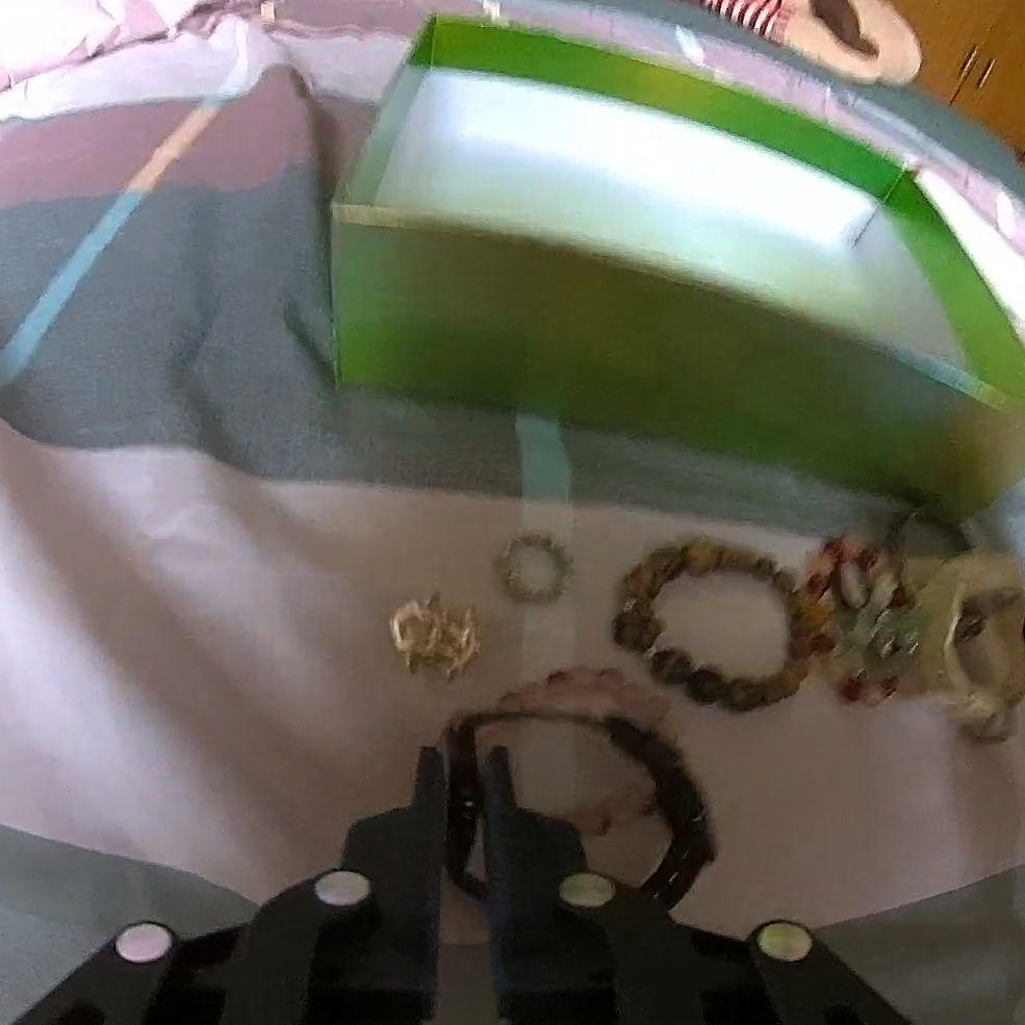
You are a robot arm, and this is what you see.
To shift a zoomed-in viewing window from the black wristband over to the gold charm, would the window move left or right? left
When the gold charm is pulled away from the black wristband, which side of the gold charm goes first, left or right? left
